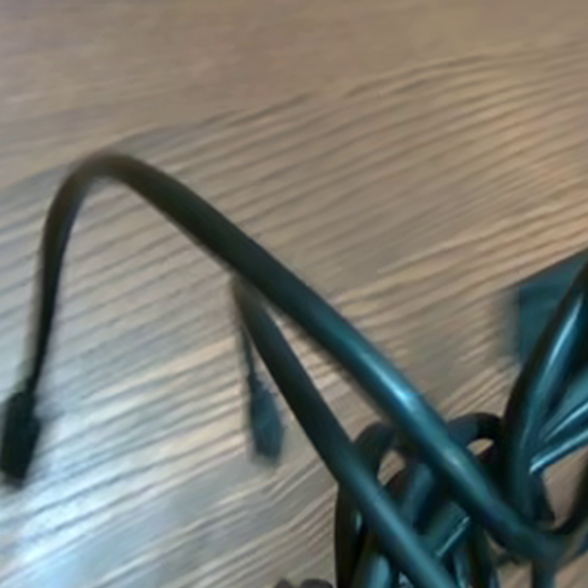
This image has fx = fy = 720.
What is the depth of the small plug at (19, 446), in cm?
30.0
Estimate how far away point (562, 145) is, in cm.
53.4
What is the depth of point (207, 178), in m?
0.383
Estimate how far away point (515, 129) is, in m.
0.516
